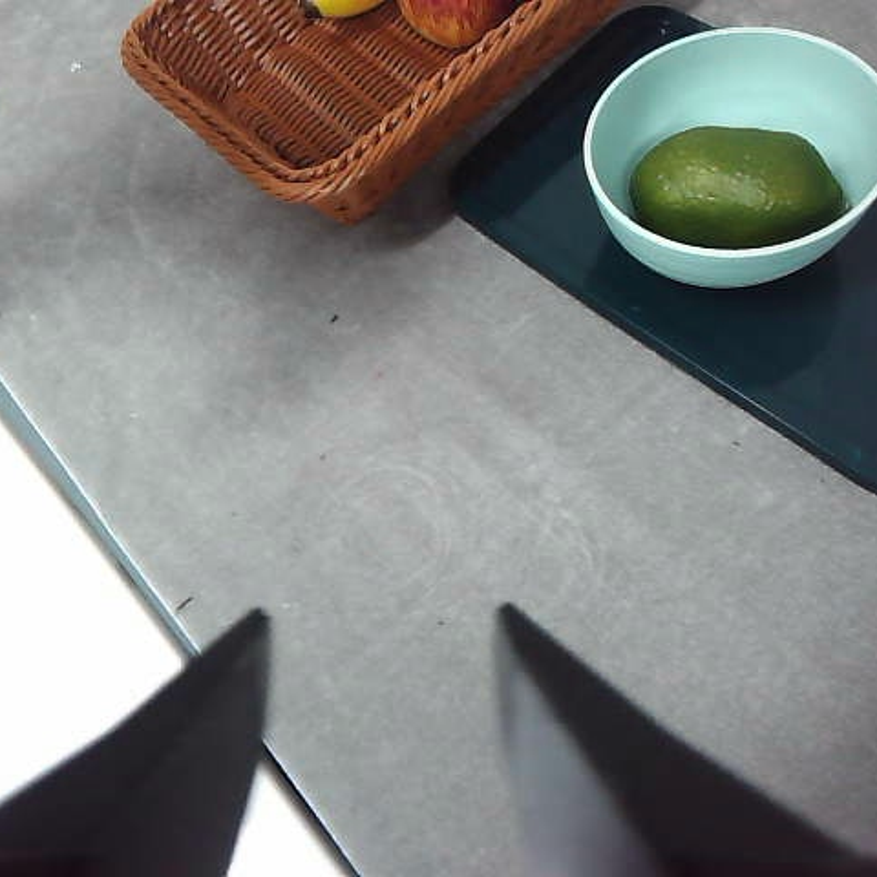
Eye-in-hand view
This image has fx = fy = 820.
If I flick the dark green avocado sideways toward whichever left-or-right border of the image is farthest, does it go right or left?
Left.

Splitting the photo down the middle, which half would be safe to throw away if the dark green avocado is needed, left or right?
Left.

